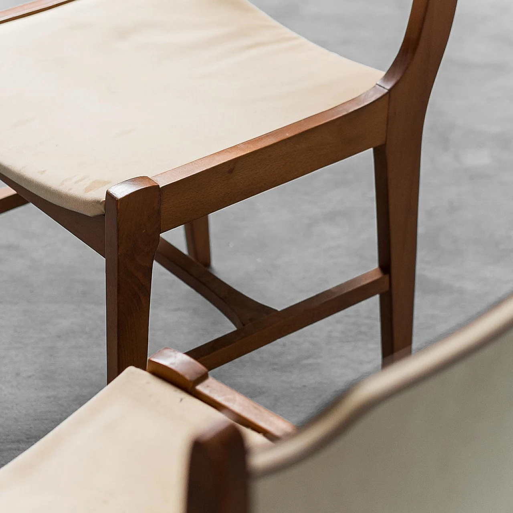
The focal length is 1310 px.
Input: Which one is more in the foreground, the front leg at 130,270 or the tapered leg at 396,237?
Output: The front leg
